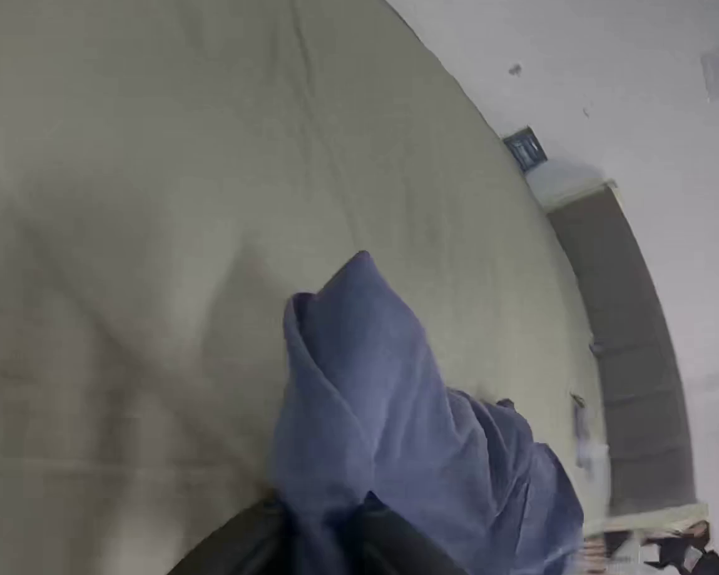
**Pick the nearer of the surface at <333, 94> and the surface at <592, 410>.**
The surface at <333, 94> sits closer.

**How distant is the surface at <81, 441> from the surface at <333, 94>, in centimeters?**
I'd say 29.4 centimetres.

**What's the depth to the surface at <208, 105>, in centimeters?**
16.6 centimetres from the camera.

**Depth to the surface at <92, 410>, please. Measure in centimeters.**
It's about 8.6 centimetres away.

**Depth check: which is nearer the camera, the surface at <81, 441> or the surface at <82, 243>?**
The surface at <81, 441> is closest.

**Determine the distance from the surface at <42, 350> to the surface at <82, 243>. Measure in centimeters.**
Close to 4.1 centimetres.

